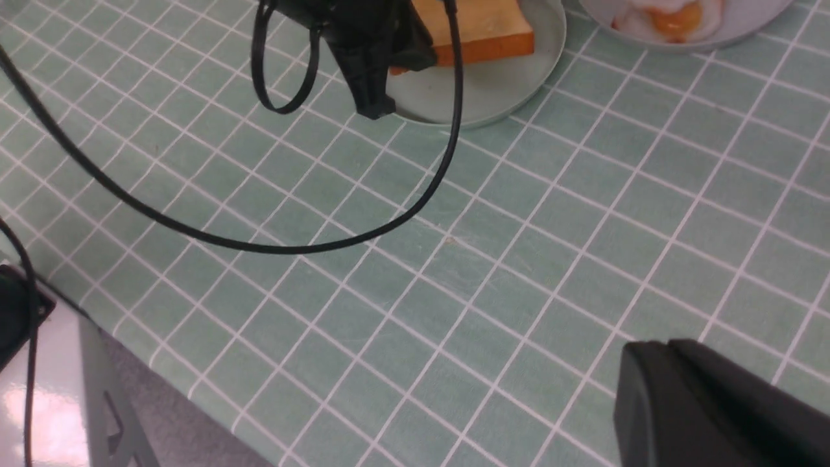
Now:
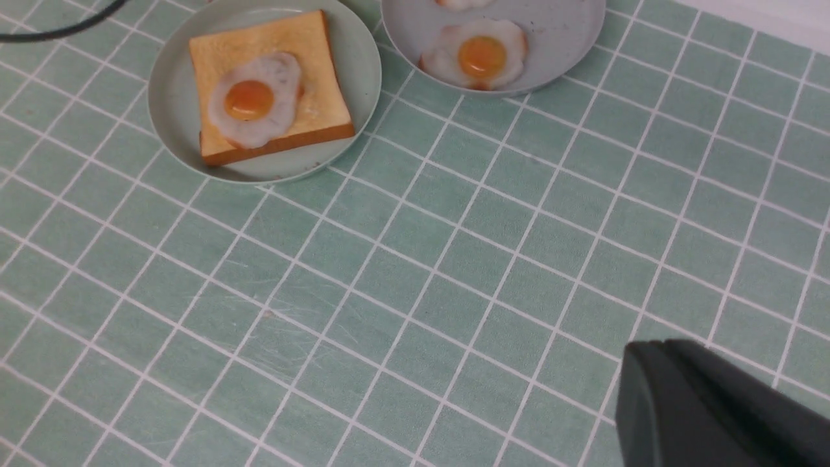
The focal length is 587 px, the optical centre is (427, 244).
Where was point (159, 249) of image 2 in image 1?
[360, 182]
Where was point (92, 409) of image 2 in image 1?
[299, 308]
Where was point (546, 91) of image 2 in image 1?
[735, 47]
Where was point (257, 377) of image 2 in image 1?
[438, 293]
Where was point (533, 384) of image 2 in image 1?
[711, 321]
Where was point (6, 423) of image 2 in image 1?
[229, 314]
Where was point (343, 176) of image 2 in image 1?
[523, 124]
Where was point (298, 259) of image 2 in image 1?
[478, 195]
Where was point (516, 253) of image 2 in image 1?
[698, 197]
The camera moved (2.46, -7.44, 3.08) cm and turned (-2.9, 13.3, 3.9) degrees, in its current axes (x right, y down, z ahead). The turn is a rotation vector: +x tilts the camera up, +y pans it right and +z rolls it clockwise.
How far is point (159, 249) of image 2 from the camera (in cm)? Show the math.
In image 1: (360, 182)
Lens distortion: small
With the camera's turn undone = (360, 182) rotated by (2.9, -13.3, -3.9) degrees = (209, 157)
Parallax in y = 157 − 249 = -92 px
Pixels from centre = 157 − 244 = -87 px
Depth = (focal length × move down − pixels from centre × move ahead) / parallax = (587 × (-7.44) − (-87) × 3.08) / (-92) = (-4367.28 − (-267.96)) / (-92) = -4099.32 / (-92) = 44.6 cm
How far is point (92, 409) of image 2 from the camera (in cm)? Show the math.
In image 1: (299, 308)
Lens distortion: small
With the camera's turn undone = (299, 308) rotated by (2.9, -13.3, -3.9) degrees = (151, 296)
Parallax in y = 296 − 409 = -113 px
Pixels from centre = 296 − 244 = 52 px
Depth = (focal length × move down − pixels from centre × move ahead) / parallax = (587 × (-7.44) − 52 × 3.08) / (-113) = (-4367.28 − 160.16) / (-113) = -4527.44 / (-113) = 40.1 cm
